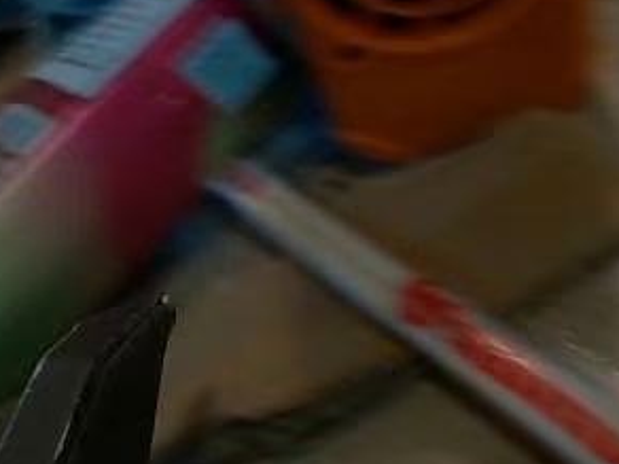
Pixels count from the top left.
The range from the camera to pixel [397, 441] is 12.0cm.
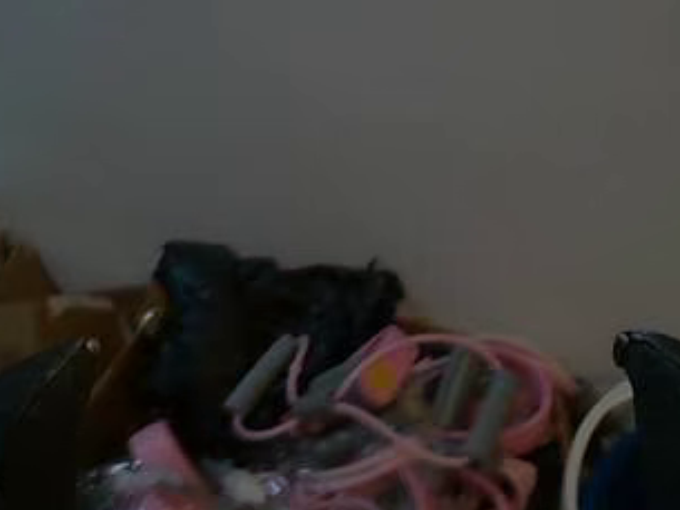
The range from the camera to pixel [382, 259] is 90.8cm.
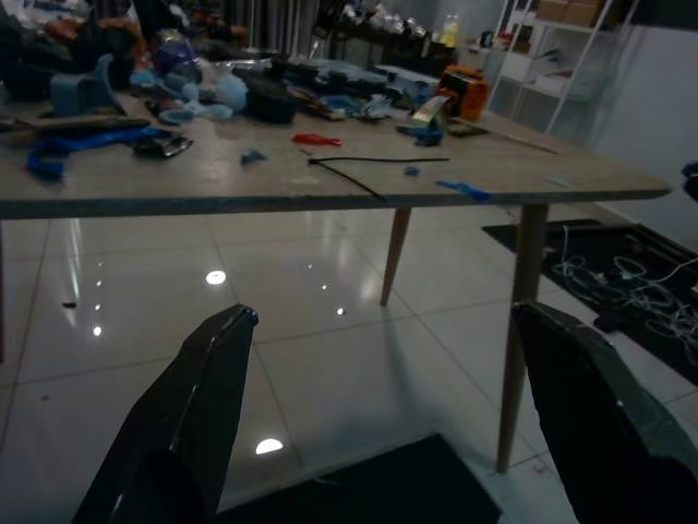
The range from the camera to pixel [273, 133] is 56.7cm.
